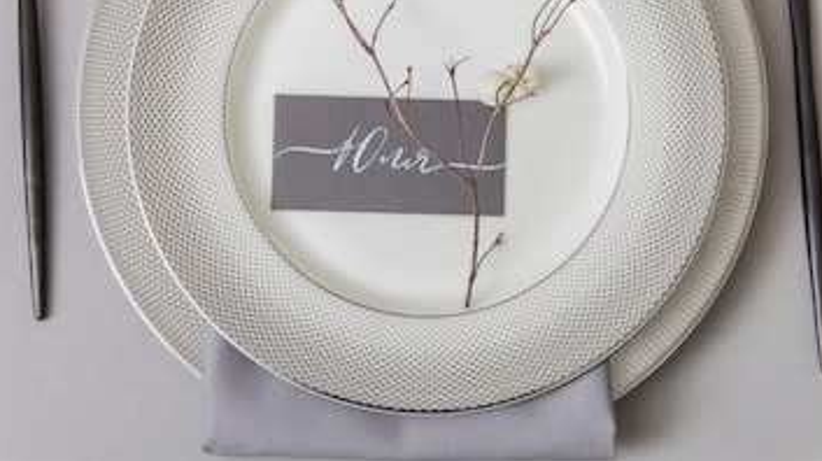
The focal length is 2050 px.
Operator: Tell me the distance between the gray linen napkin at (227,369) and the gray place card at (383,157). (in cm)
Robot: About 10.1 cm.
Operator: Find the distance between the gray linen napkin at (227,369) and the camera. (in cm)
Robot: About 79.1 cm.
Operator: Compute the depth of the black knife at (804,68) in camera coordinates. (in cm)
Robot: About 81.2 cm.
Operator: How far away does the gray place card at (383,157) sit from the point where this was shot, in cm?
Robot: About 80.0 cm.
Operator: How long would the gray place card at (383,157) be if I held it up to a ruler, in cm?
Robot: About 8.9 cm.
